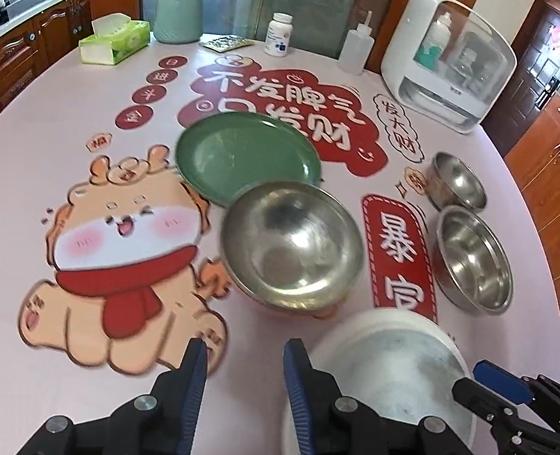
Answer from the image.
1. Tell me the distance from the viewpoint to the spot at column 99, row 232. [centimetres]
Approximately 26.7 centimetres.
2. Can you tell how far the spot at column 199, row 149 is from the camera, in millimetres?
The depth is 350 millimetres.
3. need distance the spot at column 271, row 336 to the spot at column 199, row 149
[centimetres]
Looks like 23.5 centimetres.
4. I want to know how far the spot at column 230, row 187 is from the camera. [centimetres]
It's 33.0 centimetres away.
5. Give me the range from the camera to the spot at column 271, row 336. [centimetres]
Around 25.3 centimetres.
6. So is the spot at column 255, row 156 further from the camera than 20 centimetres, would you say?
Yes.
